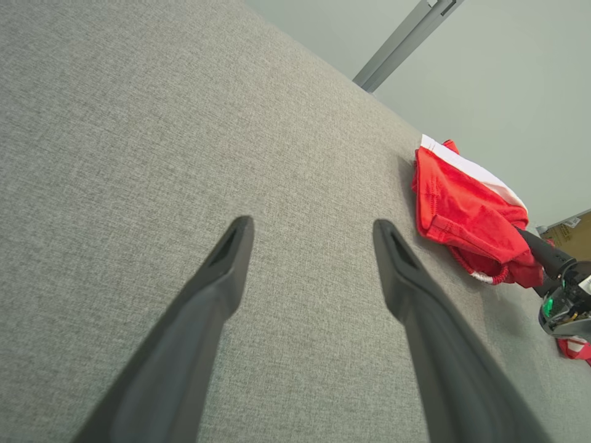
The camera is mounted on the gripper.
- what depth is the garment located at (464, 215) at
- I'd say 303 millimeters.
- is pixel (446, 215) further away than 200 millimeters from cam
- yes
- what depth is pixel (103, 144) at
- That's 172 millimeters.
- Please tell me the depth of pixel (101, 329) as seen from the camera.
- Pixel (101, 329) sits about 140 millimeters away.
